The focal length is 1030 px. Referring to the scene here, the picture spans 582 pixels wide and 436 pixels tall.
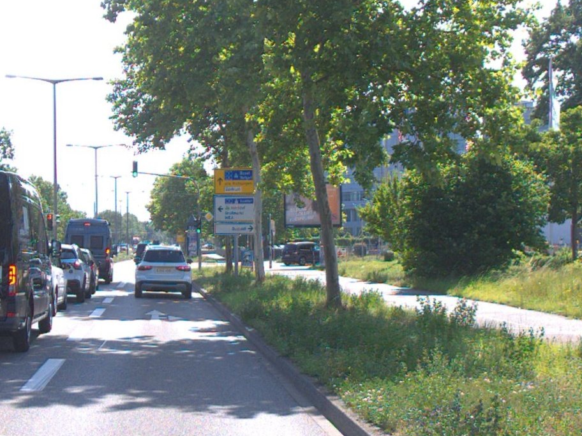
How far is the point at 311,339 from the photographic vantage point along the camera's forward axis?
44.0ft

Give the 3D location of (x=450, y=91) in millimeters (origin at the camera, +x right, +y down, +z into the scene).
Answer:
(3052, -2322, 20389)

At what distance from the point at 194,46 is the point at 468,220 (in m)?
12.1

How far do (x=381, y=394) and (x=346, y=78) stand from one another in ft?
37.6

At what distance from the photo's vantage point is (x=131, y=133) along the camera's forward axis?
48225mm

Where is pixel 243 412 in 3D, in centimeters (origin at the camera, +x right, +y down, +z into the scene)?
(-46, 179, 994)

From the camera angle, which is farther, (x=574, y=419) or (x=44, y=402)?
(x=44, y=402)

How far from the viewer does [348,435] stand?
8.82 meters

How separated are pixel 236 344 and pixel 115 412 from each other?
292 inches

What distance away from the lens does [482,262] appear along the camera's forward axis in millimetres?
38421

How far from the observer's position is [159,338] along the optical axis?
1762 cm

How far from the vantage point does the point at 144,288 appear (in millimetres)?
31693

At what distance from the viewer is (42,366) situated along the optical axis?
13.2 m

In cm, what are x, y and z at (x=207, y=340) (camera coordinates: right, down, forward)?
(-141, 199, 1749)

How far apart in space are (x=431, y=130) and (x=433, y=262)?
782 inches

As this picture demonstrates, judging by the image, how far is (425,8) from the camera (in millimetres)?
22526

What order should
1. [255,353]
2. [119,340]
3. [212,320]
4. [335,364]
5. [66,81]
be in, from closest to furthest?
[335,364] → [255,353] → [119,340] → [212,320] → [66,81]

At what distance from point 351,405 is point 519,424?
6.10ft

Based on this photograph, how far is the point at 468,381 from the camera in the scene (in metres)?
10.4

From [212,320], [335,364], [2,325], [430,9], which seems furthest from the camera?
[212,320]

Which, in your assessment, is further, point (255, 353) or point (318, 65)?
point (318, 65)

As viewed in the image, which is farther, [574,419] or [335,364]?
[335,364]

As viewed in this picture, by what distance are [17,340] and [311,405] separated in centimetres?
594
